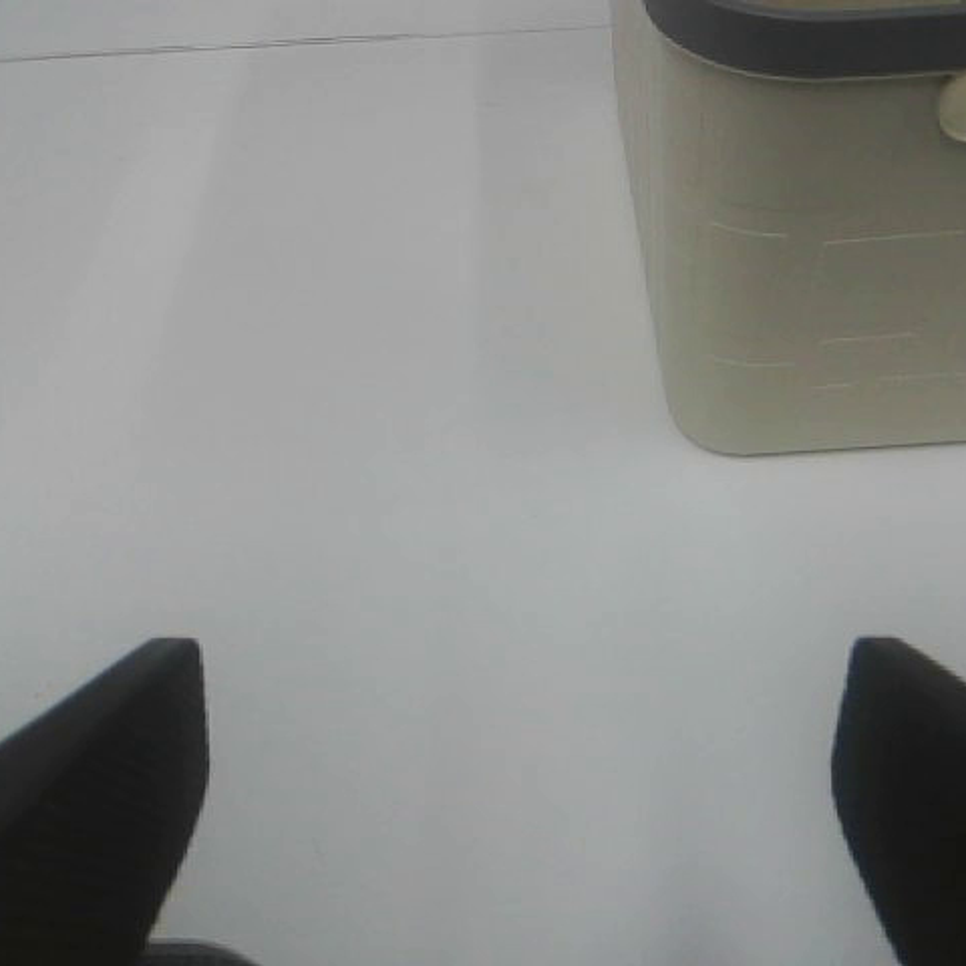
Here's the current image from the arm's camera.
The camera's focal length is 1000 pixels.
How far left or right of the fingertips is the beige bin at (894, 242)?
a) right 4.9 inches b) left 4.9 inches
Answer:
a) right 4.9 inches
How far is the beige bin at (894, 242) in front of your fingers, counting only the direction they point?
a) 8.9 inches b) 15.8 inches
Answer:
a) 8.9 inches
